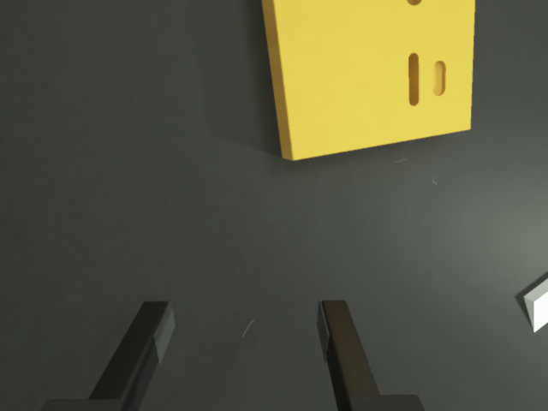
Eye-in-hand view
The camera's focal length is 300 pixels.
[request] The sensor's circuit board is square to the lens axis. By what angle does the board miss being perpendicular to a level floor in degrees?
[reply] 70 deg
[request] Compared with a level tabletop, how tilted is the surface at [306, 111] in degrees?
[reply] 0 deg
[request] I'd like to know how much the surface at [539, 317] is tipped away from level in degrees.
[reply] 11 deg
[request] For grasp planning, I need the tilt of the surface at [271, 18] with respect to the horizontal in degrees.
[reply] 89 deg
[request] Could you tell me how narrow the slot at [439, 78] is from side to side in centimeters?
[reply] 1.0 cm
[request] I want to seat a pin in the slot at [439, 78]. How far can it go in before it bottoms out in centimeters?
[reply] 0.3 cm
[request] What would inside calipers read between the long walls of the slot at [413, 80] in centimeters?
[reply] 0.7 cm
